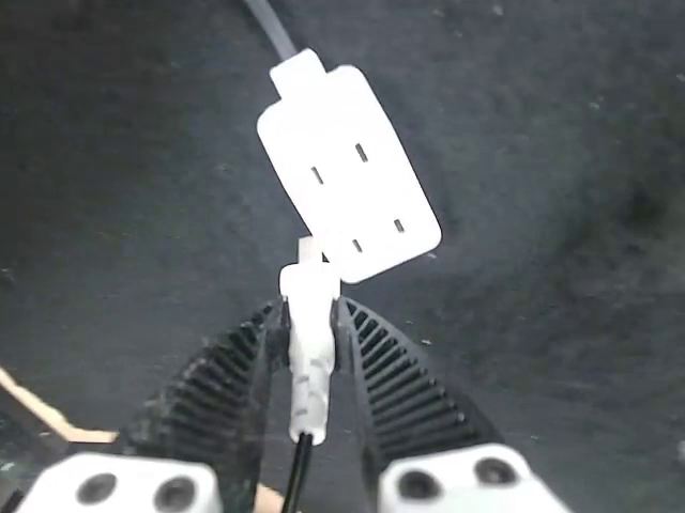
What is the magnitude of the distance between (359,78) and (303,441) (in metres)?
0.09

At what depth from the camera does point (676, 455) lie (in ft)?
0.60

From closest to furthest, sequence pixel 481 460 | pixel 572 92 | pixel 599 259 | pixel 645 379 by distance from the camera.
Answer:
pixel 481 460
pixel 572 92
pixel 599 259
pixel 645 379

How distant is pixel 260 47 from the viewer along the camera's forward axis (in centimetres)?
12.2

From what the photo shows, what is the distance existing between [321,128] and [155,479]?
0.295 feet

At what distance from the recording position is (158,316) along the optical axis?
0.532 feet

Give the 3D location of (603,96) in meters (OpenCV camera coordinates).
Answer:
(0.068, -0.039, 0.124)

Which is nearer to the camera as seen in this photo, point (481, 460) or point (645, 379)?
point (481, 460)

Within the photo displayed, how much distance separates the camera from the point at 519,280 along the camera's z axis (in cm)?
15.0

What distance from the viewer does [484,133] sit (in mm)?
129

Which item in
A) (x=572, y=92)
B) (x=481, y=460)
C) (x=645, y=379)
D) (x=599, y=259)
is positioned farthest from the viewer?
(x=645, y=379)

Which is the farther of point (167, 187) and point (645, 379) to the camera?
point (645, 379)

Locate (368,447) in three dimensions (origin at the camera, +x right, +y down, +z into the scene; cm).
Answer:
(0.6, 3.4, 8.3)

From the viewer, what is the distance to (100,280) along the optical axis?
0.16m

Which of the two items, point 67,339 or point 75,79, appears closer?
point 75,79

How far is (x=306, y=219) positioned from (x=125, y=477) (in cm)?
8.3

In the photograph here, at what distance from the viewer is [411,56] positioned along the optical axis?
0.12 metres

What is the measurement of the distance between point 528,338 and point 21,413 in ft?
0.61

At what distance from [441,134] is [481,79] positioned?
0.64 inches

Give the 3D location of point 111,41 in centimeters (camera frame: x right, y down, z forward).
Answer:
(-5.6, -5.2, 12.2)

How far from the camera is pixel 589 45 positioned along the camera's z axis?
0.389ft

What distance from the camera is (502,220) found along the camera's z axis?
0.14 meters

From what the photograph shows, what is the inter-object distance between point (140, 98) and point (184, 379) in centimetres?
7.6
